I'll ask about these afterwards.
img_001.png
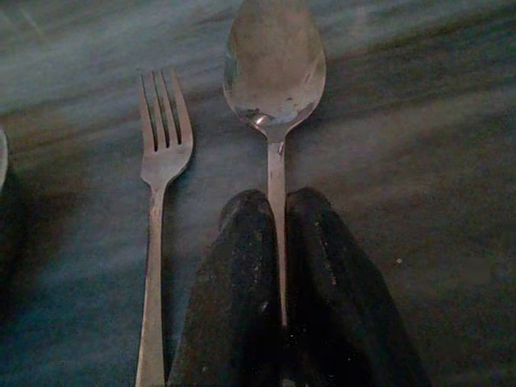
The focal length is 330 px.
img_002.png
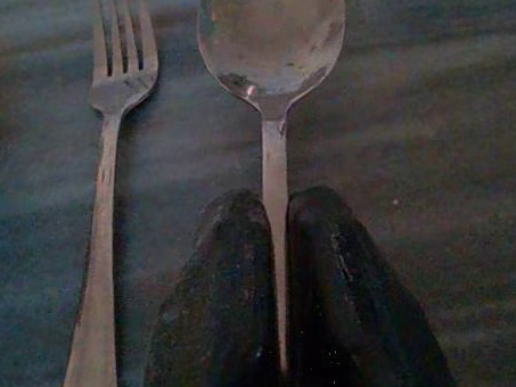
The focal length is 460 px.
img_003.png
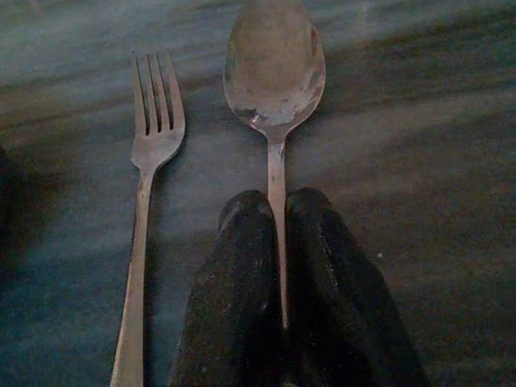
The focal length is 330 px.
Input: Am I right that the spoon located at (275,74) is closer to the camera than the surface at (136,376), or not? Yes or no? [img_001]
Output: no
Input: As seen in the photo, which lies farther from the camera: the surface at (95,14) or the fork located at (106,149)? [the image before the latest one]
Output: surface at (95,14)
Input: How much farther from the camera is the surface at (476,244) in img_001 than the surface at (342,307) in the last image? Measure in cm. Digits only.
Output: 3.1
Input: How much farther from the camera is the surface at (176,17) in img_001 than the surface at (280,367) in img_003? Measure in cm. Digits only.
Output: 11.8
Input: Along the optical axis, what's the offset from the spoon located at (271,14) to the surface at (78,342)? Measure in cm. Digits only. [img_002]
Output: -2.9
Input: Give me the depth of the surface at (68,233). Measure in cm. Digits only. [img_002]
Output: 11.1
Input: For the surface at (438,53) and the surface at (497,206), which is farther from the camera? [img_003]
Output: surface at (438,53)
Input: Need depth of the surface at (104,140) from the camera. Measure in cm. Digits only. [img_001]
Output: 14.2
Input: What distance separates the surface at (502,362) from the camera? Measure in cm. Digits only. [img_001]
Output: 7.6
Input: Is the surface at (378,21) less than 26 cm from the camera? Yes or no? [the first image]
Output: yes
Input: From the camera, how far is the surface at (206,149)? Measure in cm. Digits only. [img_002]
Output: 11.9
